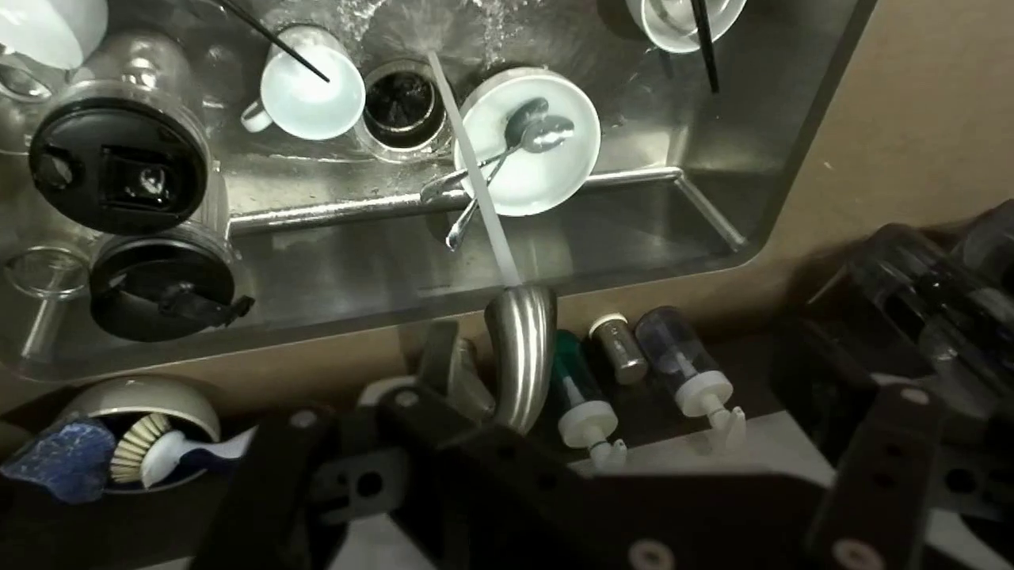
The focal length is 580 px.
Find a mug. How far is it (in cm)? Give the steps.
Location: (309, 115)
Edges: (296, 137), (333, 36)
Size in the image = sqrt((333 - 296)^2 + (137 - 36)^2) = 108 px
Real size: about 10.1 cm
Distance from the camera = focal length * real size / size in the image = 580 * 10.1 / 108 = 54.2 cm
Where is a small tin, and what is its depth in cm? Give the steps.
Location: (622, 352)
Edges: (601, 316), (639, 381)
Size in the image = sqrt((639 - 601)^2 + (381 - 316)^2) = 75 px
Real size: about 8.2 cm
Distance from the camera = focal length * real size / size in the image = 580 * 8.2 / 75 = 63.4 cm
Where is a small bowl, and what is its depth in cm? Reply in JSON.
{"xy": [151, 400], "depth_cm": 49.2}
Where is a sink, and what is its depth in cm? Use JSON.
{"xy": [634, 238], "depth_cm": 69.8}
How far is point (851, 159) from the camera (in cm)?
55.9
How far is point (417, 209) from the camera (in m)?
0.72
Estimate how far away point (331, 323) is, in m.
0.57
